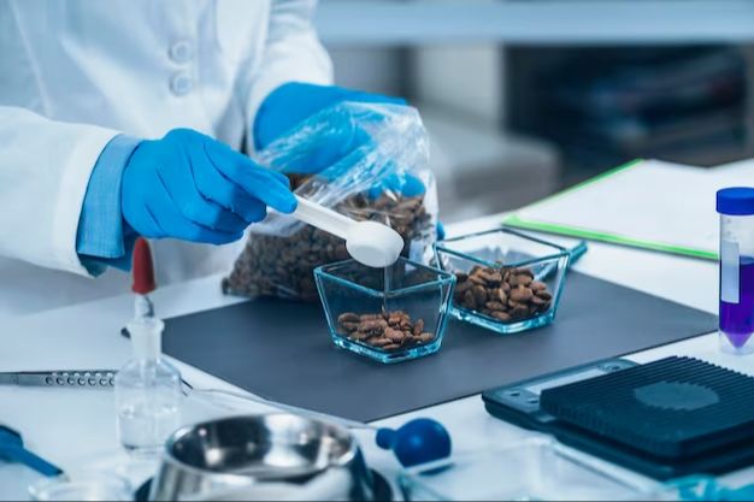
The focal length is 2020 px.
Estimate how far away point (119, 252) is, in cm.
168.3
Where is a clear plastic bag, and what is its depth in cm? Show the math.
Position in the image: (346, 189)
Edge pixels: (228, 293), (420, 119)
Apparent span = sqrt((420 - 228)^2 + (293 - 119)^2) = 259 px
Physical span: about 22.3 cm
Depth = focal length * physical span / apparent span = 2020 * 22.3 / 259 = 173.9 cm
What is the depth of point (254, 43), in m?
2.020
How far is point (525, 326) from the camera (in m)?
1.624
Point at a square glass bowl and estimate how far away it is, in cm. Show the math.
Position in the image: (386, 308)
Edge pixels: (320, 299), (447, 317)
Apparent span = sqrt((447 - 320)^2 + (317 - 299)^2) = 128 px
Physical span: about 10.0 cm
Depth = focal length * physical span / apparent span = 2020 * 10.0 / 128 = 157.8 cm
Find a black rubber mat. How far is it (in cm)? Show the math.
Position in the image: (453, 373)
Edge pixels: (169, 354), (713, 325)
Apparent span = sqrt((713 - 169)^2 + (354 - 325)^2) = 545 px
Physical span: about 42.6 cm
Depth = focal length * physical span / apparent span = 2020 * 42.6 / 545 = 157.9 cm
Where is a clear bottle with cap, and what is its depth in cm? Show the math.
Position in the image: (147, 391)
Edge pixels: (146, 455), (148, 318)
Apparent span = sqrt((148 - 146)^2 + (455 - 318)^2) = 137 px
Physical span: about 9.4 cm
Depth = focal length * physical span / apparent span = 2020 * 9.4 / 137 = 138.6 cm
